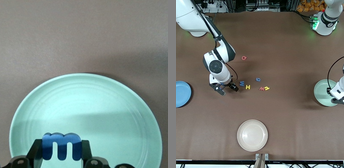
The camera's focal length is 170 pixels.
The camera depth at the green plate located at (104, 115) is 9.0 in.
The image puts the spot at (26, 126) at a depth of 9.1 in.
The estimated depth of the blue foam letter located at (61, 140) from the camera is 5.7 in.
